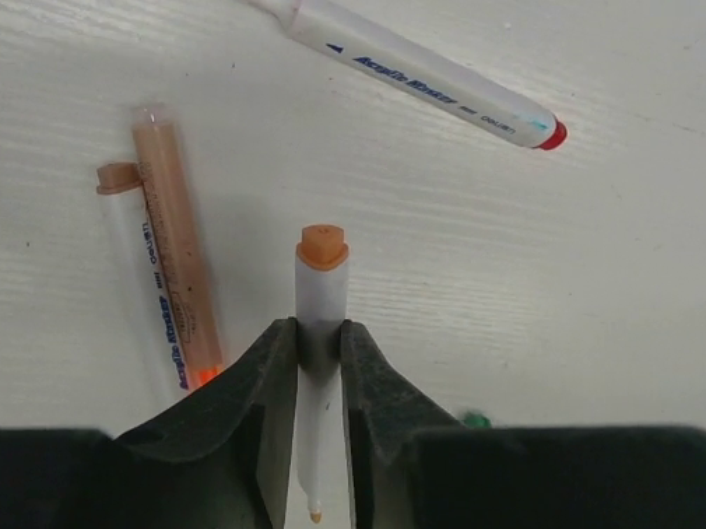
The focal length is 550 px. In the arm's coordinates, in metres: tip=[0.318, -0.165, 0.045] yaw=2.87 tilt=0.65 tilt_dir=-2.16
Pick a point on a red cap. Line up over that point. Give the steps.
Red cap: at (558, 136)
Going straight down, the gripper lands at: (319, 330)
Gap right in the image ~ 0.083 m
Gap up in the image ~ 0.050 m
Image right, in the arm's axes = (cos(yaw), sin(yaw)) = (cos(2.87), sin(2.87)) = (-0.963, 0.268)
Image up, in the arm's axes = (-sin(yaw), cos(yaw)) = (-0.268, -0.963)
Move = gap right * image right + gap up * image up = 0.083 * (-0.963, 0.268) + 0.050 * (-0.268, -0.963) = (-0.093, -0.026) m
New position = tip + move = (0.318, -0.165) + (-0.093, -0.026) = (0.225, -0.191) m
Distance to move = sqrt((-0.093)**2 + (-0.026)**2) = 0.097 m
Already lined up (within 0.02 m)? 0.097 >= 0.02, so no
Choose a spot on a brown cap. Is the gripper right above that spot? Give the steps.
Brown cap: at (323, 249)
Going straight down, the gripper lands at: (319, 330)
Gap right in the image ~ -0.001 m
Gap up in the image ~ 0.026 m
Image right, in the arm's axes = (cos(yaw), sin(yaw)) = (cos(2.87), sin(2.87)) = (-0.963, 0.268)
Image up, in the arm's axes = (-sin(yaw), cos(yaw)) = (-0.268, -0.963)
Move = gap right * image right + gap up * image up = -0.001 * (-0.963, 0.268) + 0.026 * (-0.268, -0.963) = (-0.006, -0.025) m
New position = tip + move = (0.318, -0.165) + (-0.006, -0.025) = (0.312, -0.190) m
Distance to move = sqrt((-0.006)**2 + (-0.025)**2) = 0.026 m
Lined up (within 0.02 m)? 0.026 >= 0.02, so no
